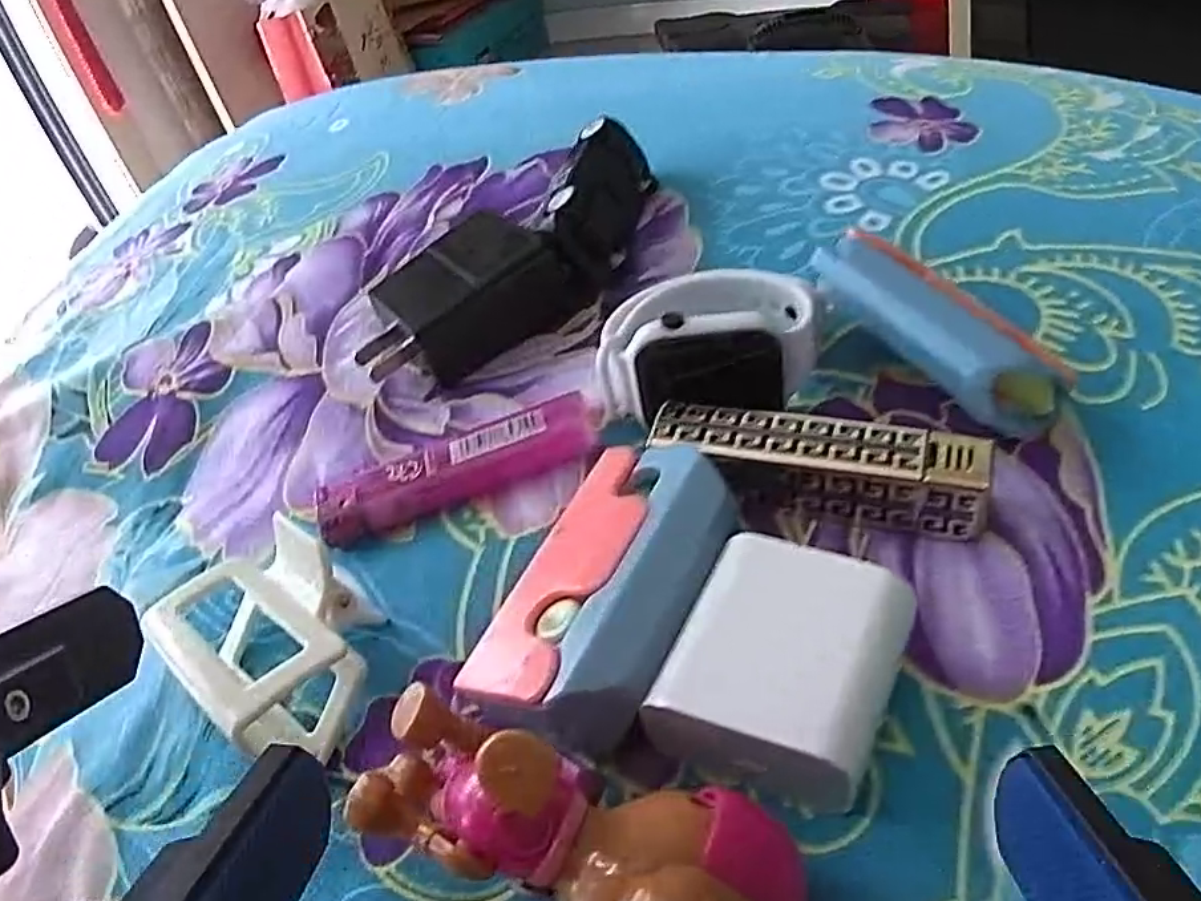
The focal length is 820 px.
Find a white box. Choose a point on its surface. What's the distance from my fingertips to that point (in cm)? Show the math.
Where the fingertips would meet: pixel (663, 747), depth ≈ 12.9 cm
White box: pixel (780, 665), depth ≈ 14.3 cm
Forward = object depth - fingertip depth = 14.3 - 12.9 = 1.4 cm
Right of the fingertips ≈ 2.1 cm
Down from the fingertips ≈ -1.1 cm
Total distance = sqrt(forward^2 + right^2 + down^2) = sqrt(1.4^2 + 2.1^2 + (-1.1)^2) = 2.8 cm
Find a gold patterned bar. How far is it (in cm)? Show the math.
Position in the image: (821, 460)
Edges: (812, 525), (826, 417)
Size in the image = sqrt((826 - 812)^2 + (525 - 417)^2) = 109 px
Physical size ≈ 2.6 cm
Distance = focal length * physical size / size in the image = 820 * 2.6 / 109 = 19.6 cm
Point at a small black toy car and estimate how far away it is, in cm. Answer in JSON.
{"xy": [601, 178], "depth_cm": 26.3}
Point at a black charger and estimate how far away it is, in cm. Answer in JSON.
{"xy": [468, 302], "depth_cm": 23.5}
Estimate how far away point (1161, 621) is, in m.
0.156
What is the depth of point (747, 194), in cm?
27.4
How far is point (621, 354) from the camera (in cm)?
20.4
